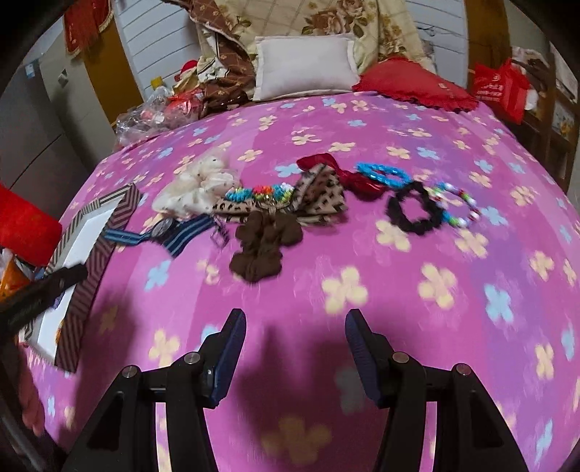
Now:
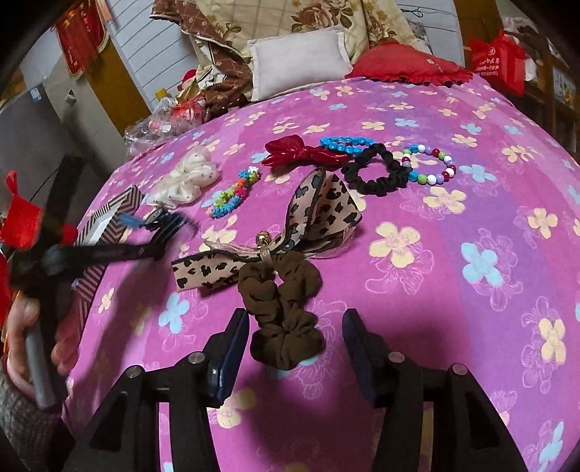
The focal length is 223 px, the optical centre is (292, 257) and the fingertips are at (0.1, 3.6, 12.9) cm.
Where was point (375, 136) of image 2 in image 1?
[402, 165]
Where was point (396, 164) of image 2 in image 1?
[433, 205]
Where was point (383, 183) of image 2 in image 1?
[424, 224]
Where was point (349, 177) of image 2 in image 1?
[394, 213]
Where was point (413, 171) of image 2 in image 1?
[444, 212]
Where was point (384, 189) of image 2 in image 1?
[423, 229]
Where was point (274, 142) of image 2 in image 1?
[307, 159]
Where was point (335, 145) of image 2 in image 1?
[374, 174]
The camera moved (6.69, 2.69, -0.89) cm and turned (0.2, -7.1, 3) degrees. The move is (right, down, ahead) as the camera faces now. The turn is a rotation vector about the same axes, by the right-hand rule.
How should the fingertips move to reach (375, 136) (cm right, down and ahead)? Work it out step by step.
Match in image 1: (402, 165)
Lens distortion: too large to triangulate
Depth by eye ≈ 25.1 cm
Right of the camera ≈ 11.0 cm
Down from the camera ≈ -16.1 cm
Offset = (right, down, depth) - fingertips = (11.0, -16.1, 25.1) - (0.1, 3.6, 12.9) = (10.9, -19.7, 12.2) cm
Between the fingers? no
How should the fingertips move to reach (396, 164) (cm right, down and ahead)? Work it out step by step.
Match in image 1: (433, 205)
Lens distortion: too large to triangulate
Depth by eye ≈ 18.5 cm
Right of the camera ≈ 10.1 cm
Down from the camera ≈ -8.9 cm
Offset = (right, down, depth) - fingertips = (10.1, -8.9, 18.5) - (0.1, 3.6, 12.9) = (10.0, -12.5, 5.6) cm
Between the fingers? no
